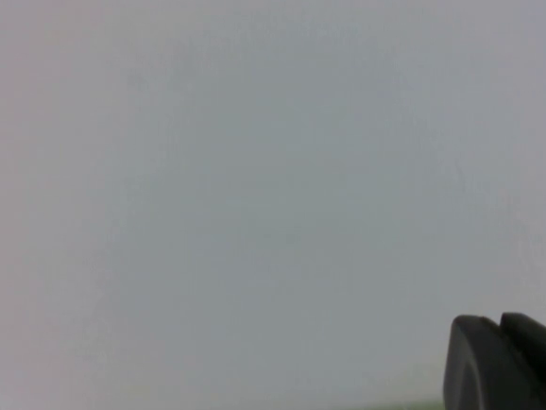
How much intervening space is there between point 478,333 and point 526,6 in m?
0.434

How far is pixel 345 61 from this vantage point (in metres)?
0.465

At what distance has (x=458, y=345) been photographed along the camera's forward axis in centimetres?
10.6

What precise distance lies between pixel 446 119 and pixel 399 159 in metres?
0.052

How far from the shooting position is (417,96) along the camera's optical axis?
48.6 cm

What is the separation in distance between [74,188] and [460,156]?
0.342m

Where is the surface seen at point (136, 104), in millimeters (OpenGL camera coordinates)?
(-111, 82, -466)

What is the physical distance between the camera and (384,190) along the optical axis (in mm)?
526

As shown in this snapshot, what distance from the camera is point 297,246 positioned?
1.798 ft

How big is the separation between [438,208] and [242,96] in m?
0.215

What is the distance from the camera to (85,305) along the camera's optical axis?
558 mm

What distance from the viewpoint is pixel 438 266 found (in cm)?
57.6

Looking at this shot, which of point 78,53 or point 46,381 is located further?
point 46,381

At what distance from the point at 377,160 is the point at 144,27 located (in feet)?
0.739

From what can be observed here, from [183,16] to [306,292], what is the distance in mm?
291

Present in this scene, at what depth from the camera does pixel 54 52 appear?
1.447 ft

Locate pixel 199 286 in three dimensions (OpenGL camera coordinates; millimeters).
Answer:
(-72, -81, -561)

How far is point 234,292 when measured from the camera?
571 millimetres

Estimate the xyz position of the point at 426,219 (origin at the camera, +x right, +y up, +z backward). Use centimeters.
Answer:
(14.6, -1.4, -54.6)
